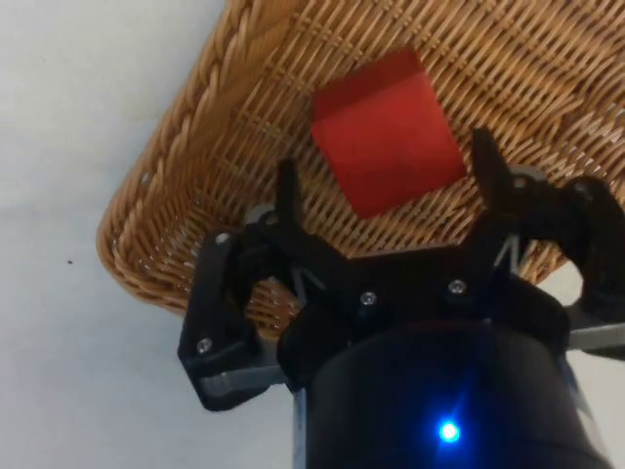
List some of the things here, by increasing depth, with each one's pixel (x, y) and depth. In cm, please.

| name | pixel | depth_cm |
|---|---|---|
| red cube | [383, 130] | 21.6 |
| brown wicker basket | [547, 78] | 27.4 |

